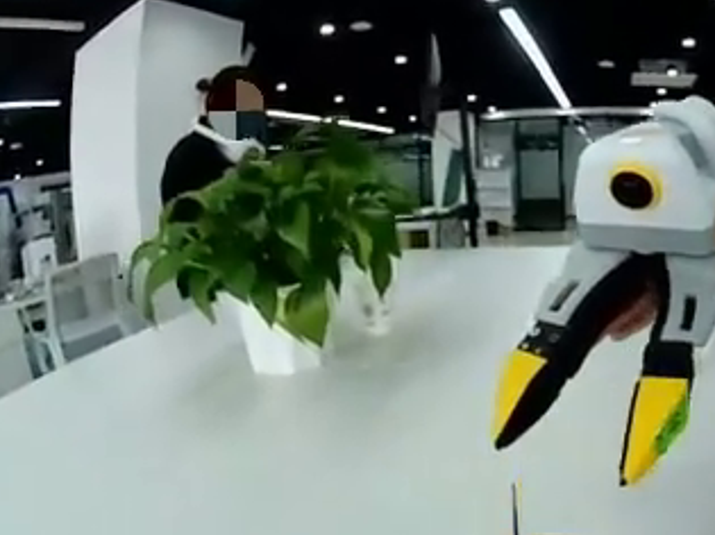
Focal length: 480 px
The spot at column 266, row 459 — depth?
1. 0.440 metres
2. 3.843 metres
3. 0.906 metres
4. 1.866 metres
Answer: 1.
How far apart are the spot at column 450, row 155 and the spot at column 266, row 459 in real space, point to point?
1. 1.614 metres
2. 0.796 metres
Answer: 1.
Looking at this photo, is the spot at column 450, row 155 or the spot at column 654, row 182 farther from where the picture was taken?
1. the spot at column 450, row 155
2. the spot at column 654, row 182
Answer: 1.
Where along the depth axis is the spot at column 677, row 182, counting from the camera?
1. 0.610 metres
2. 0.186 metres
3. 0.337 metres
Answer: 2.
Compute the depth of the spot at column 697, row 495 in camera coordinates.
1. 0.257 metres
2. 0.127 metres
Answer: 1.
